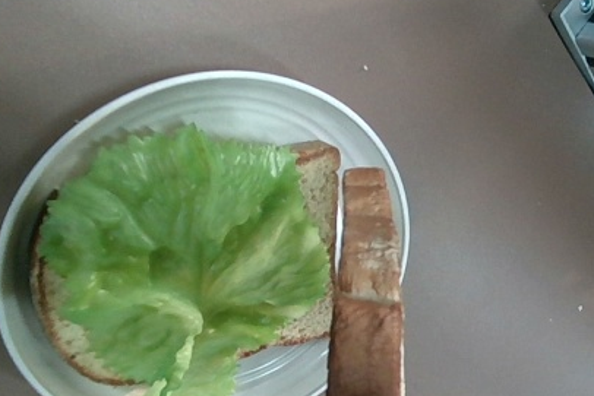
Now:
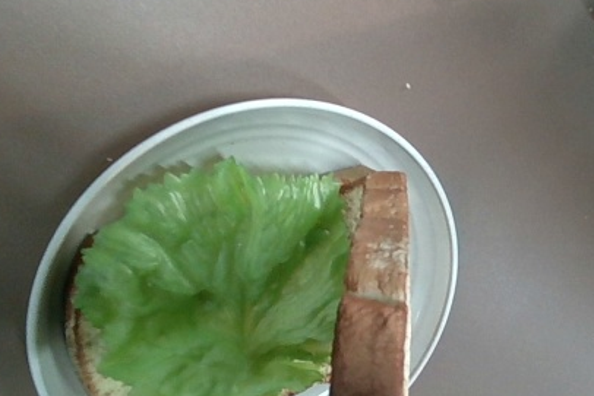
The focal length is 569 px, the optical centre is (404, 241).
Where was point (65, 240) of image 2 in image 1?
[30, 194]
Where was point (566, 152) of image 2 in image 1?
[520, 140]
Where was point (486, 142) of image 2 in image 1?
[441, 125]
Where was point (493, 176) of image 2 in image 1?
[448, 158]
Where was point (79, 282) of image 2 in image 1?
[44, 232]
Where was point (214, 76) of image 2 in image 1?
[179, 48]
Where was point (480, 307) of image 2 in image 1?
[435, 284]
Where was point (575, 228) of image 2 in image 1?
[528, 213]
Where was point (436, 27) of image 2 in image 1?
[393, 13]
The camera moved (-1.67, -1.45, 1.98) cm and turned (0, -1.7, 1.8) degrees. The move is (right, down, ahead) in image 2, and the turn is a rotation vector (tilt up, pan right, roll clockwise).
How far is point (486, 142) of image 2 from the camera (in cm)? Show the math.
Match in image 1: (441, 125)
Lens distortion: small
With the camera's turn undone = (441, 125) rotated by (0, 1.7, -1.8) degrees = (454, 123)
Shift in x = 454 - 486 = -32 px
Pixels from centre = 454 - 404 = 50 px
Depth = (focal length * move right - pixels from centre * move ahead) / shift = (569 * (-1.67) - 50 * 1.98) / (-32) = (-950.23 - 99) / (-32) = -1049.23 / (-32) = 32.8 cm
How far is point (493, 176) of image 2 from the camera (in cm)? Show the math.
Match in image 1: (448, 158)
Lens distortion: small
With the camera's turn undone = (448, 158) rotated by (0, 1.7, -1.8) degrees = (462, 156)
Shift in x = 462 - 493 = -31 px
Pixels from centre = 462 - 404 = 58 px
Depth = (focal length * move right - pixels from centre * move ahead) / shift = (569 * (-1.67) - 58 * 1.98) / (-31) = (-950.23 - 114.84) / (-31) = -1065.07 / (-31) = 34.4 cm
